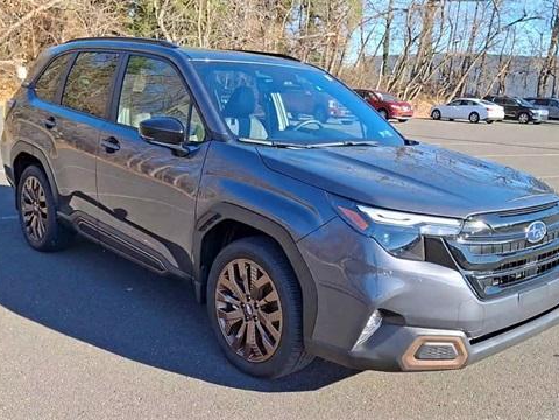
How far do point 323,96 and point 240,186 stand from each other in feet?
4.36

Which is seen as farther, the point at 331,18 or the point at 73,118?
the point at 331,18

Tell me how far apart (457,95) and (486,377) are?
4791 cm

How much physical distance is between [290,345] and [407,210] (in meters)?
0.91

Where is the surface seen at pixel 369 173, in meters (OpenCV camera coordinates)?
(0.47, -0.19, 2.97)

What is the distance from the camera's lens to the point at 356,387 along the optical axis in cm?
311

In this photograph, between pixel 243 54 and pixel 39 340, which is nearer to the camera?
pixel 39 340

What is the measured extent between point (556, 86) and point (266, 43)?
119 feet

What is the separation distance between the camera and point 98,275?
462 cm

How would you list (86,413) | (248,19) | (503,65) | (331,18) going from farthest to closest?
(503,65)
(331,18)
(248,19)
(86,413)

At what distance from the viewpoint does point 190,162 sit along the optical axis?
3.42m

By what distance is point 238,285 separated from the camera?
3.21 metres

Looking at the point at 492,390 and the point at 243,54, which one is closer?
the point at 492,390

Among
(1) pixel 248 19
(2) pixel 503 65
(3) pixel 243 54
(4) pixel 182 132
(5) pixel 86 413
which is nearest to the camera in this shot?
(5) pixel 86 413

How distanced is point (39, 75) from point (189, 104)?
7.97ft

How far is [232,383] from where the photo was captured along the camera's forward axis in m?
3.12

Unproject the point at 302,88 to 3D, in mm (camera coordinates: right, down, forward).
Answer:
(161, -858, 4075)

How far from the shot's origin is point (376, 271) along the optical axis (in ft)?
8.37

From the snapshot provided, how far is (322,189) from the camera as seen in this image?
2.77 metres

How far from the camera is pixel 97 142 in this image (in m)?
4.16

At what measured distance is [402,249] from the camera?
2575mm

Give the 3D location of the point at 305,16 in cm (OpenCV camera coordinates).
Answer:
(153, -1121, 3359)

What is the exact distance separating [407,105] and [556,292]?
27.8 meters
